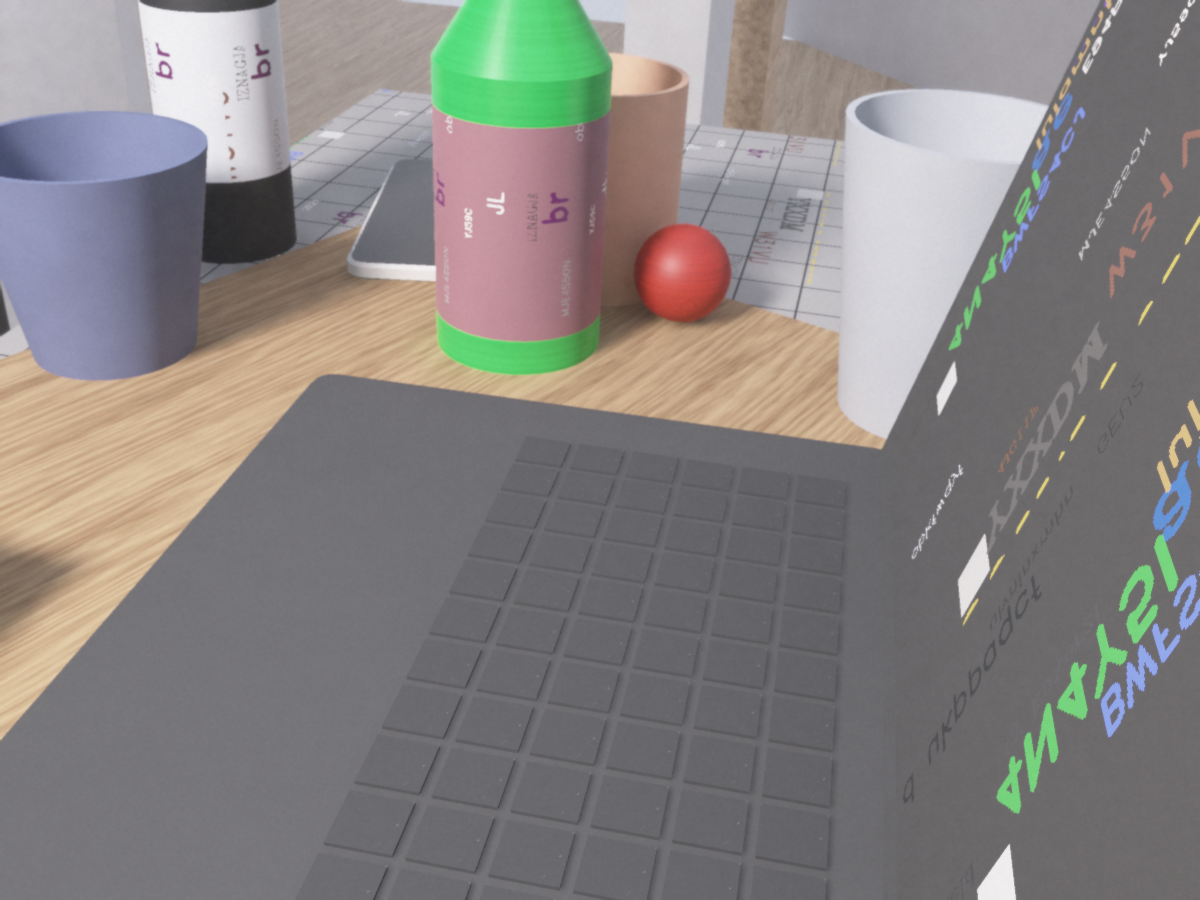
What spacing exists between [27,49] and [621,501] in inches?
58.97

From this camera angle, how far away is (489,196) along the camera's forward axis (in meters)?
0.47

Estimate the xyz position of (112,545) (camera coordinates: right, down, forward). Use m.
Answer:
(-0.153, 0.030, 0.391)

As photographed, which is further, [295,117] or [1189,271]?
[295,117]

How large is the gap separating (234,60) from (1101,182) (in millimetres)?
391

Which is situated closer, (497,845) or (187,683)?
(497,845)

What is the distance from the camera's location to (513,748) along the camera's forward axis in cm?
30.5

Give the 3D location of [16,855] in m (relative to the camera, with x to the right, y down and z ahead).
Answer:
(-0.127, 0.089, 0.271)

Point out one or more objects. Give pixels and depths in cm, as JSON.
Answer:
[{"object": "ball", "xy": [682, 272], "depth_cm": 52.7}]

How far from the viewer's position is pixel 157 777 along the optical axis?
293 mm

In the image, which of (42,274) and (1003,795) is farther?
(42,274)

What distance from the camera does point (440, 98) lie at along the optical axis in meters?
0.46

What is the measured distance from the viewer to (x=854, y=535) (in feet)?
1.29

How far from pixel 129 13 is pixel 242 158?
1.17 metres

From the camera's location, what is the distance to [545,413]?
453 millimetres

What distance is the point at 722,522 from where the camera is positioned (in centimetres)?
39.6

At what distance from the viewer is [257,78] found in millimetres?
557

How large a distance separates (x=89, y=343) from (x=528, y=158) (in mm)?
181
